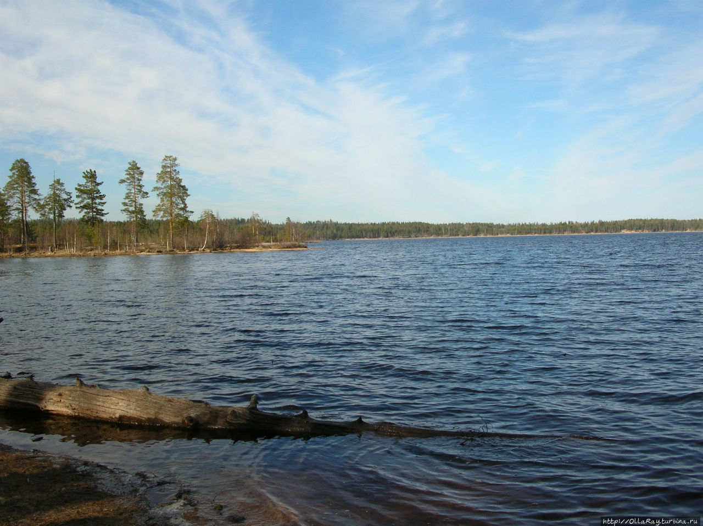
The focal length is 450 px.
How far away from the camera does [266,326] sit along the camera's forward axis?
20062 mm

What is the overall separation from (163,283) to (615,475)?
124ft

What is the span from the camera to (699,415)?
9.69m

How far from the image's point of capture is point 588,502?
6.61 metres

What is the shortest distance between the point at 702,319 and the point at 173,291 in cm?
3146

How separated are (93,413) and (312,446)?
4.68 metres

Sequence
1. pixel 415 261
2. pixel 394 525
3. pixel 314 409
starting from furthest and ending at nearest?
pixel 415 261 > pixel 314 409 > pixel 394 525

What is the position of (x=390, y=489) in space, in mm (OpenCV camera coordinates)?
(603, 3482, 6906)

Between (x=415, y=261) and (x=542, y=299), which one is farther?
(x=415, y=261)

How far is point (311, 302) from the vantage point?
2730 centimetres

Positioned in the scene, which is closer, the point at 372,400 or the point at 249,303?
the point at 372,400

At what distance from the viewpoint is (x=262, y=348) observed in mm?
16188

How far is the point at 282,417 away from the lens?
8922 mm

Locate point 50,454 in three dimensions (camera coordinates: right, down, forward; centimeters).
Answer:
(-510, 325, 761)

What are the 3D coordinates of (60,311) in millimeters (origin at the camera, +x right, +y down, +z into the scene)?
(-15894, 2622, 24516)

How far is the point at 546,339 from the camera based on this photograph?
16.8 m

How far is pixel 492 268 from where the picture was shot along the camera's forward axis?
49.1 meters

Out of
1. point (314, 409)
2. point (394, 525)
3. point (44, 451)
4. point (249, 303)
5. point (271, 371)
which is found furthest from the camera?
point (249, 303)

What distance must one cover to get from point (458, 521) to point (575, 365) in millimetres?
9101

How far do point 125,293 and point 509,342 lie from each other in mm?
26969

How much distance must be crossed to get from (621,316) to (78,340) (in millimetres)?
23225

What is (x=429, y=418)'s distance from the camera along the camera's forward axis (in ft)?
32.2

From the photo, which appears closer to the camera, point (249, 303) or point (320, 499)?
point (320, 499)
